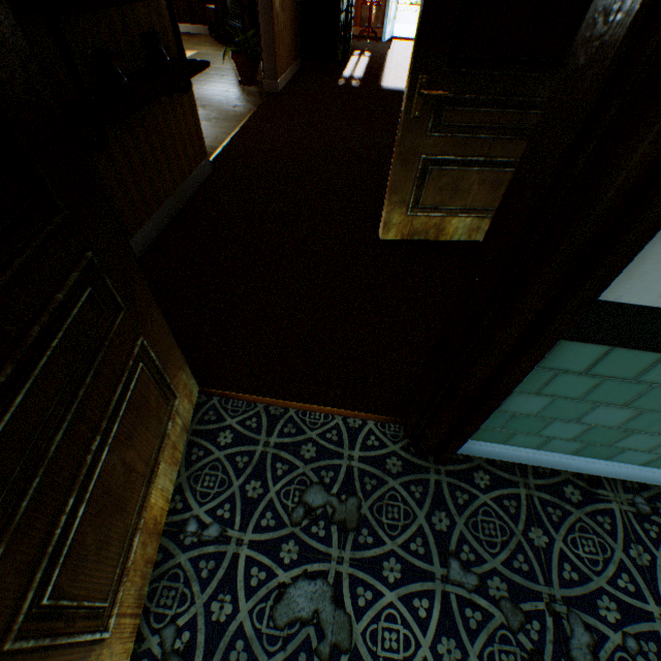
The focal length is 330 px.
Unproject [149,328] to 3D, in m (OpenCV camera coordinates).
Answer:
(-0.73, -0.01, 1.33)

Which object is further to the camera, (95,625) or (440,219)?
(440,219)

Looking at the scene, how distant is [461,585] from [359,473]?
1.96 feet

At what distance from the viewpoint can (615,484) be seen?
1.68 m

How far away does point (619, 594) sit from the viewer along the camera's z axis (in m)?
1.39

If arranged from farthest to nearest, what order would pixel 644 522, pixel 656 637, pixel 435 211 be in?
pixel 435 211 > pixel 644 522 > pixel 656 637

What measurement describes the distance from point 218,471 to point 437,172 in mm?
2516

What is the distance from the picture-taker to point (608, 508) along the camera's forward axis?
1.60 m

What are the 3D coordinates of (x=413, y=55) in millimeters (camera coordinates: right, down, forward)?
(504, -1667, 2002)

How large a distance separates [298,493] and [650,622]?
4.97 feet

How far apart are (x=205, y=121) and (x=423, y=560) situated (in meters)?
5.52

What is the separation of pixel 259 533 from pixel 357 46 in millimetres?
10763

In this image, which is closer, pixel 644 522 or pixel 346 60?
pixel 644 522

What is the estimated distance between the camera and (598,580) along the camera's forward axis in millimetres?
1415

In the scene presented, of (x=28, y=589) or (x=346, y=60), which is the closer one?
(x=28, y=589)

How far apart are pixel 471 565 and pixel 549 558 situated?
1.18 feet

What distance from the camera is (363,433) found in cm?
179

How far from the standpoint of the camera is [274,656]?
1222 millimetres

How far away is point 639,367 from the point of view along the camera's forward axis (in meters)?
1.07

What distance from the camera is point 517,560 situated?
1449mm

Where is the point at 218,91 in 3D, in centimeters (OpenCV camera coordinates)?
(-188, -402, 555)

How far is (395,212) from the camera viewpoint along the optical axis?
2785 mm

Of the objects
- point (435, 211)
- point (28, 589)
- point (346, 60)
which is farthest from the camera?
point (346, 60)
